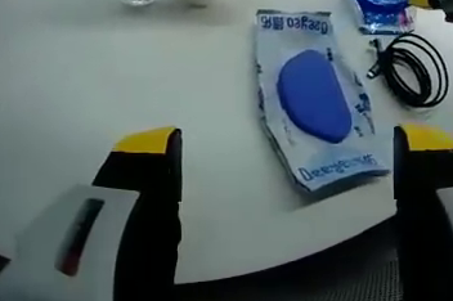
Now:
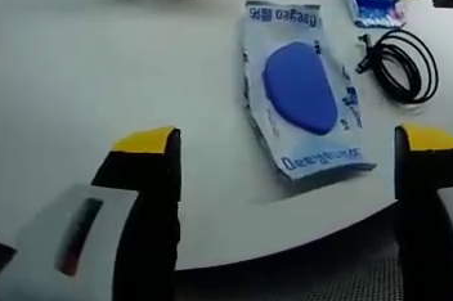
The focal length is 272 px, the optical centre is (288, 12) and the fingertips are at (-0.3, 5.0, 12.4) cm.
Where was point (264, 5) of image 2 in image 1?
[275, 14]
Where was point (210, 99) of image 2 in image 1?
[224, 111]
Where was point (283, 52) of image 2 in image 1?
[296, 60]
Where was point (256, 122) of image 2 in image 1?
[272, 133]
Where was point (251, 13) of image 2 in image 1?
[262, 22]
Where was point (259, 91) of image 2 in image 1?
[274, 102]
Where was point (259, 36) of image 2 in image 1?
[271, 45]
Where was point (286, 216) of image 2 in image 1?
[302, 224]
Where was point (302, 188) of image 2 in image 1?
[318, 196]
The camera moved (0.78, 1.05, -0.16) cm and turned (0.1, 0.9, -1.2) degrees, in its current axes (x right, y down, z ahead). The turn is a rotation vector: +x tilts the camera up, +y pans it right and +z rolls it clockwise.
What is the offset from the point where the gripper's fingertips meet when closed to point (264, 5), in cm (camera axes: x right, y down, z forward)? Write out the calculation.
Match in image 1: (275, 14)
Lens distortion: small
Corrected for the turn = (275, 14) rotated by (-0.1, -0.9, 1.2) degrees = (271, 14)
Parallax in y = 14 − 5 = 9 px, too small to triangulate
Estimated depth ≈ 32.7 cm
Right of the camera = (x − centre x) × depth ÷ focal length = (264 − 288) × 32.7 ÷ 272 = -2.9 cm
Down from the camera = (y − centre y) × depth ÷ focal length = (5 − 12) × 32.7 ÷ 272 = -0.8 cm
From the fingertips = (right, down, depth) − fingertips = (-2.9, -0.8, 32.7) − (-0.3, 5.0, 12.4) = (-2.6, -5.8, 20.3) cm
Would the fingertips close on that exact spot? no
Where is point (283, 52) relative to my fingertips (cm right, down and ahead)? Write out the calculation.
Match in image 1: (296, 60)
Lens distortion: small
Corrected for the turn = (296, 60) rotated by (-0.1, -0.9, 1.2) degrees = (291, 61)
Parallax in y = 61 − 52 = 9 px, too small to triangulate
Estimated depth ≈ 29.5 cm
Right of the camera = (x − centre x) × depth ÷ focal length = (283 − 288) × 29.5 ÷ 272 = -0.5 cm
Down from the camera = (y − centre y) × depth ÷ focal length = (52 − 12) × 29.5 ÷ 272 = 4.3 cm
From the fingertips = (right, down, depth) − fingertips = (-0.5, 4.3, 29.5) − (-0.3, 5.0, 12.4) = (-0.2, -0.7, 17.1) cm
Would the fingertips close on that exact spot? no
